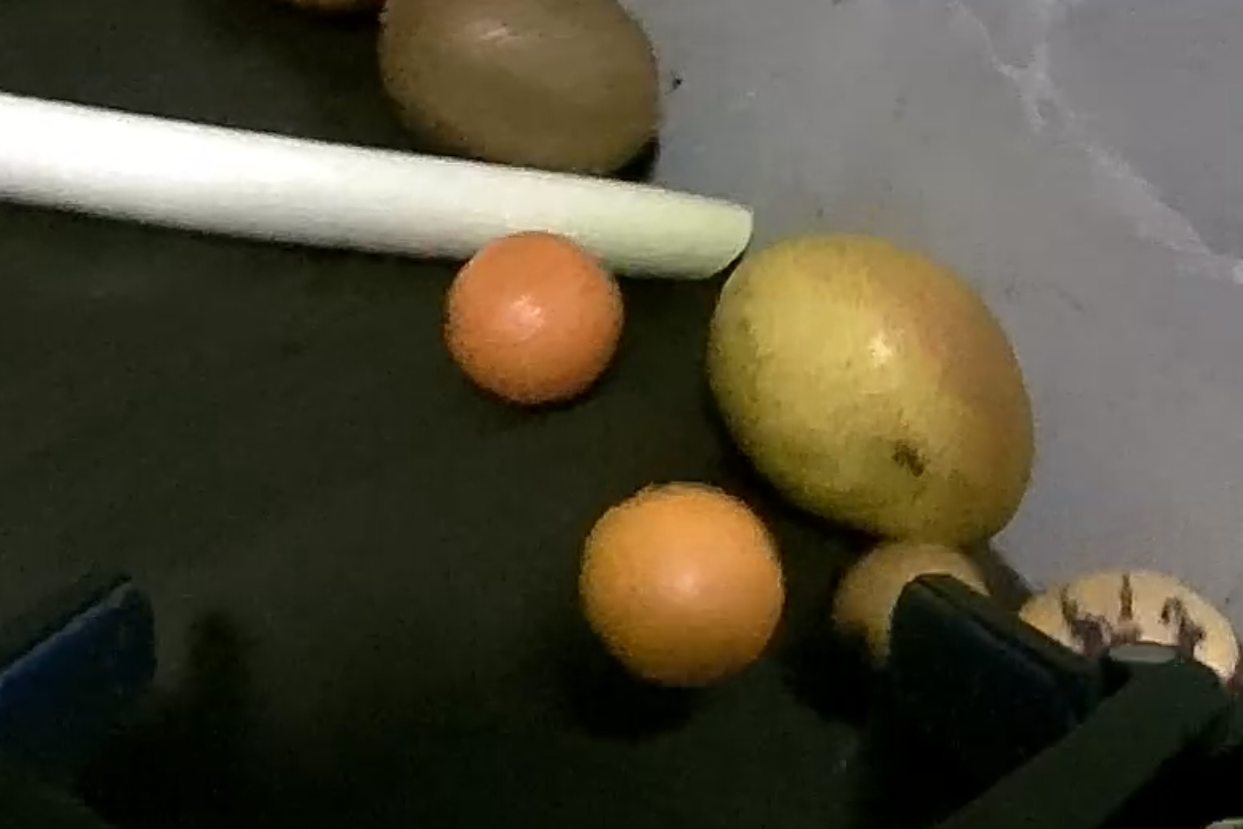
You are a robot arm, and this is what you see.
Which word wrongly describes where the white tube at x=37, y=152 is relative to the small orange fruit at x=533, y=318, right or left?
right
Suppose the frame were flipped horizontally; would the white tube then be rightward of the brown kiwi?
yes
